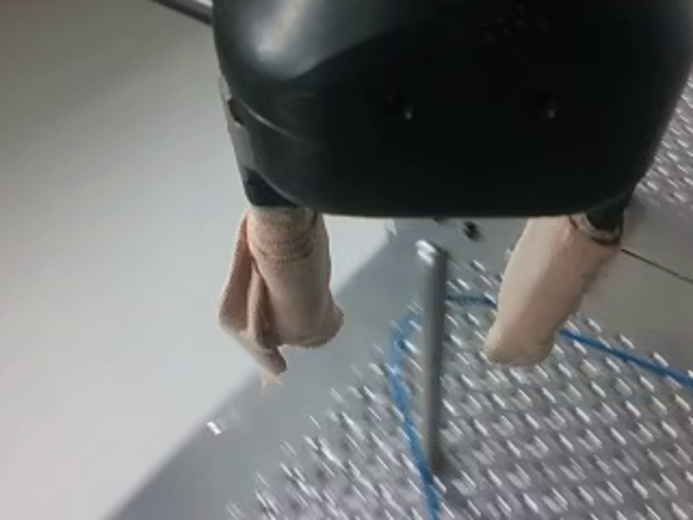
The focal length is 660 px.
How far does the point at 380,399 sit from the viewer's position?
366 millimetres

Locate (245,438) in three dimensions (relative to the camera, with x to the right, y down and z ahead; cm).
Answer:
(-5.4, 9.6, 35.5)

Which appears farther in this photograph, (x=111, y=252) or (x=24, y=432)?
(x=111, y=252)

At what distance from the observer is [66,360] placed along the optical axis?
404mm

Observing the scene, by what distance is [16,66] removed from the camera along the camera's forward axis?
642 millimetres

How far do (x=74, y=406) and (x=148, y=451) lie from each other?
5.7 cm

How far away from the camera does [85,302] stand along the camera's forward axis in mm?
436

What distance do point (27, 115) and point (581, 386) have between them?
50.3 centimetres

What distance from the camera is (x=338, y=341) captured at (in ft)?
1.295

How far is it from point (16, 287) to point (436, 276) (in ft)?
1.094

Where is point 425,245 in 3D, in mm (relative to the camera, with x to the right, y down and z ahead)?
(28, -5, 228)

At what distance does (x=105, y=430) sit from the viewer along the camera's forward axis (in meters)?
0.370

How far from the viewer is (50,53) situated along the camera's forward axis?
65.6 centimetres

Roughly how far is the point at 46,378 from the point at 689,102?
20.42 inches

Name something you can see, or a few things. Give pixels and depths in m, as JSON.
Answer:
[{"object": "post", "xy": [434, 367], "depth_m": 0.272}]

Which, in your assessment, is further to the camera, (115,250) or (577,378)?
(115,250)

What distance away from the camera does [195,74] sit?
0.618m

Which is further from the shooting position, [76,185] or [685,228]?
[76,185]
